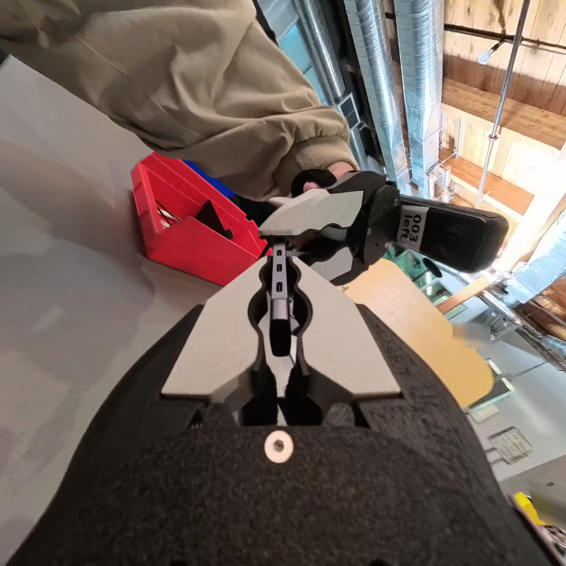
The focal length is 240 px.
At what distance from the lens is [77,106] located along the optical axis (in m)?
0.503

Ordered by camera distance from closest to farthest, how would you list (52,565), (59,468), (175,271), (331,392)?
(52,565), (331,392), (59,468), (175,271)

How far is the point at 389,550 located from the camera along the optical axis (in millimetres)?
38

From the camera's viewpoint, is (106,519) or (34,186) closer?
(106,519)

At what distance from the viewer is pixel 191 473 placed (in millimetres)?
46

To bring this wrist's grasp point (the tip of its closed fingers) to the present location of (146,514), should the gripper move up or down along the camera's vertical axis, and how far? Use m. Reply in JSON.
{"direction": "down", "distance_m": 0.055}

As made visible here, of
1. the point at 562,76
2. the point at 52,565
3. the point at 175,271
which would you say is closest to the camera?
the point at 52,565

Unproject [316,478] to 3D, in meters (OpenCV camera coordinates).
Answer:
(0.006, 0.037, 0.045)

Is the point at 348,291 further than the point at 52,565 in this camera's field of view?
Yes

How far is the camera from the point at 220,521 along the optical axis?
40 mm

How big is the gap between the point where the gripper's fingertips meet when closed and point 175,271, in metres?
0.304

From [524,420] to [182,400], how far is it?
24.066 feet

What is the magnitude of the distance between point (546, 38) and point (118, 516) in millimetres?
3865

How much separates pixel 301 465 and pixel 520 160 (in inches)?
186.08

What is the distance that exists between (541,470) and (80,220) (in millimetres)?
7624

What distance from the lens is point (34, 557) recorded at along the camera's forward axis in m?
0.039

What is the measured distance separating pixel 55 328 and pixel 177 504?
24.2 centimetres

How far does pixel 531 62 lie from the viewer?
2.323 metres

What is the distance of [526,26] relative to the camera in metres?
2.181

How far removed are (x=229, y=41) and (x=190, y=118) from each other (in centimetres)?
6.7

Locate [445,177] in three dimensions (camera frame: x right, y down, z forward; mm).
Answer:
(2735, -1776, 4002)

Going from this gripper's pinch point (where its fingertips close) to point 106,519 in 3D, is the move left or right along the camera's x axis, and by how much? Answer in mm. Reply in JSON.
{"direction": "left", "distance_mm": 29}

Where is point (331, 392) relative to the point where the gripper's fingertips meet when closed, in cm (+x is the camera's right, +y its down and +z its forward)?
(1.4, 4.6, -8.6)

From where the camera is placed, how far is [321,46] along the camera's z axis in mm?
3890

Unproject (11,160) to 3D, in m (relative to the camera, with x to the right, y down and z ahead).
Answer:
(-0.321, -0.145, 0.280)

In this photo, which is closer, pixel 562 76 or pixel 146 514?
pixel 146 514

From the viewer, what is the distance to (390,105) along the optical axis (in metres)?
3.607
